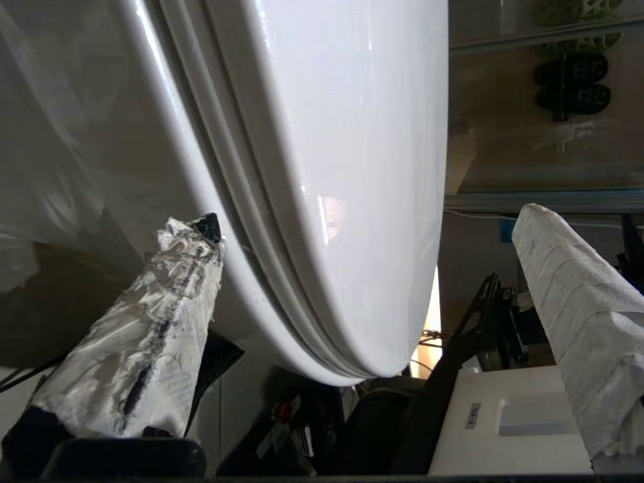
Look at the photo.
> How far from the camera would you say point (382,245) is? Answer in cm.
28.7
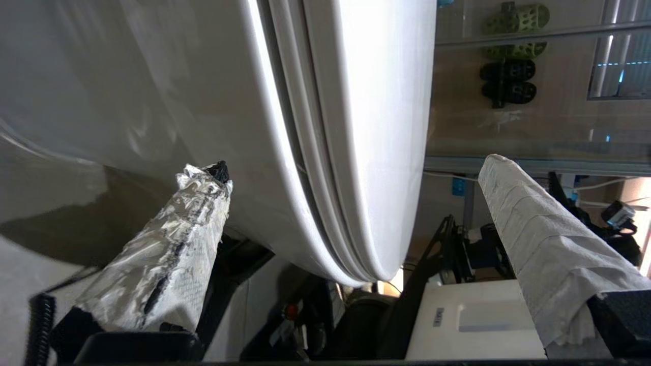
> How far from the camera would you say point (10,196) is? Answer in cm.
40.0
